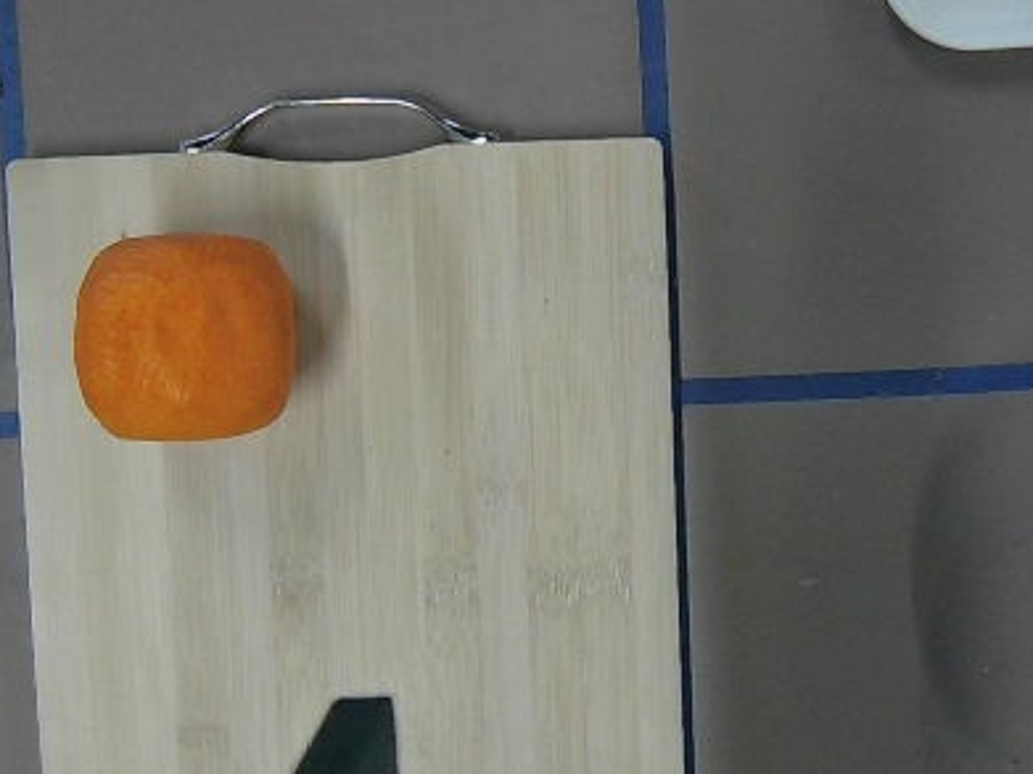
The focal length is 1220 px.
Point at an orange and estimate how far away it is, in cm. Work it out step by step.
Location: (186, 313)
Endpoints: (75, 336), (294, 336)
Size in the image = 294 − 75 = 219 px
Physical size ≈ 6.7 cm
Depth = focal length × physical size / size in the image = 1220 × 6.7 / 219 = 37.3 cm
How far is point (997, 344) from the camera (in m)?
0.456
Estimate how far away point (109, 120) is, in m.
0.460
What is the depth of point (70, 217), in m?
0.451
